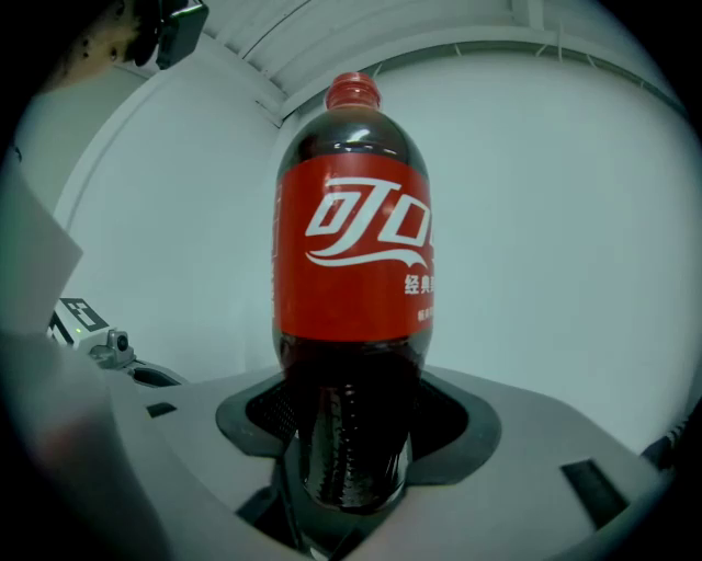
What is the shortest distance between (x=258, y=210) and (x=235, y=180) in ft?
0.818

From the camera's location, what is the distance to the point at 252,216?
860 millimetres

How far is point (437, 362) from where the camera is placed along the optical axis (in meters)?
0.379

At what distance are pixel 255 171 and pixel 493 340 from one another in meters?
1.403

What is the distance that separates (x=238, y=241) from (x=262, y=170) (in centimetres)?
52.8

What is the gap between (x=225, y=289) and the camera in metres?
0.743

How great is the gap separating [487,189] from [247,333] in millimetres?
1155

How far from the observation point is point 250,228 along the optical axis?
849 millimetres

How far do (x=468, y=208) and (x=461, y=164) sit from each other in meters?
0.167

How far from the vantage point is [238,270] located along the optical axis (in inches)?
31.34

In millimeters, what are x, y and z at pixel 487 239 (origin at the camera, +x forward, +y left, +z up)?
(355, -347, 108)

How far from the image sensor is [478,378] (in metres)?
0.315

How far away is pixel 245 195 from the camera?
828 millimetres

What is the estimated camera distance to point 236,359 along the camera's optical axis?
73.9cm

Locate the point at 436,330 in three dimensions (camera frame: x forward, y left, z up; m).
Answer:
(0.393, -0.213, -0.127)

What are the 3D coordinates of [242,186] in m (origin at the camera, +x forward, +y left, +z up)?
(0.816, 0.666, 0.571)

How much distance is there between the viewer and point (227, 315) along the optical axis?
2.429ft
